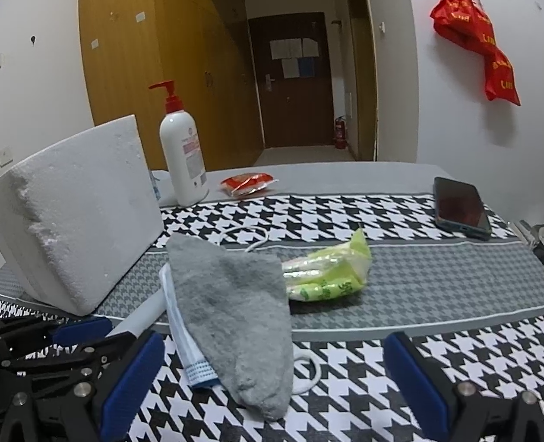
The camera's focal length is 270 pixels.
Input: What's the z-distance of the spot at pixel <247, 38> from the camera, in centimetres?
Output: 296.8 cm
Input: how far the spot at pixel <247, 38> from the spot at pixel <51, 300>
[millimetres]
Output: 3781 mm
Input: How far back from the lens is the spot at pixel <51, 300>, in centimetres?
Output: 20.7 cm
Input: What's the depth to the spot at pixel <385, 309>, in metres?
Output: 0.180 m
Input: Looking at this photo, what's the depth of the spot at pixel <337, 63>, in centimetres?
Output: 314.2 cm
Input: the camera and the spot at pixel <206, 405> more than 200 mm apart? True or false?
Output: false
